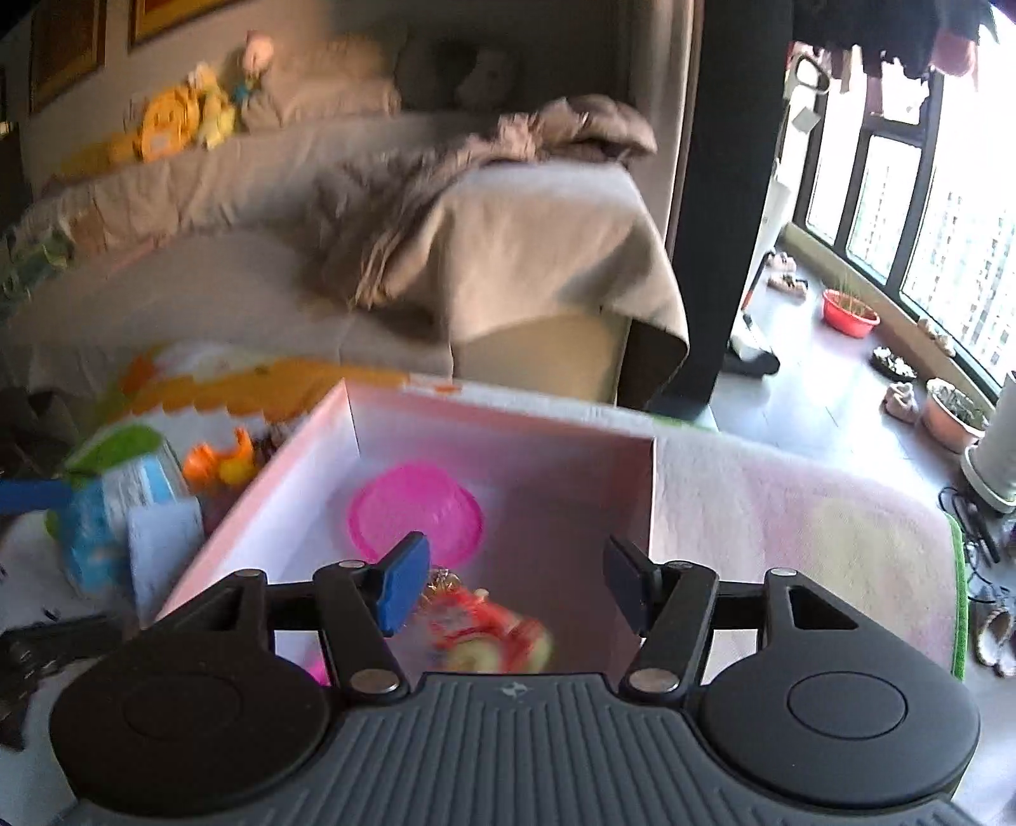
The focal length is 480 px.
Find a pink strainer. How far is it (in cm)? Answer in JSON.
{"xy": [416, 518], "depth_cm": 25.5}
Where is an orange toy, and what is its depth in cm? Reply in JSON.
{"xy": [222, 460], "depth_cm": 27.4}
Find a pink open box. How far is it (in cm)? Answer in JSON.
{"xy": [508, 438], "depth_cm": 27.4}
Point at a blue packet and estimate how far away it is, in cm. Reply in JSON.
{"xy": [120, 501], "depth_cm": 21.8}
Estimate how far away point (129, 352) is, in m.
0.64
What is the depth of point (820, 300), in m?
2.15
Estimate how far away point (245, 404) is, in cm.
36.0
